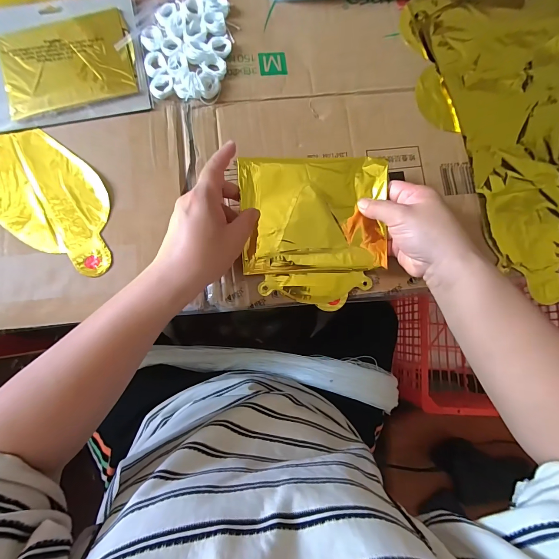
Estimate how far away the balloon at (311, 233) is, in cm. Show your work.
Endpoints: (321, 158), (321, 310)
Actual size ~ 16.5 cm
Size in the image = 310 - 158 = 152 px
Focal length ~ 300 px
Depth = focal length * actual size / size in the image = 300 * 16.5 / 152 = 32.6 cm
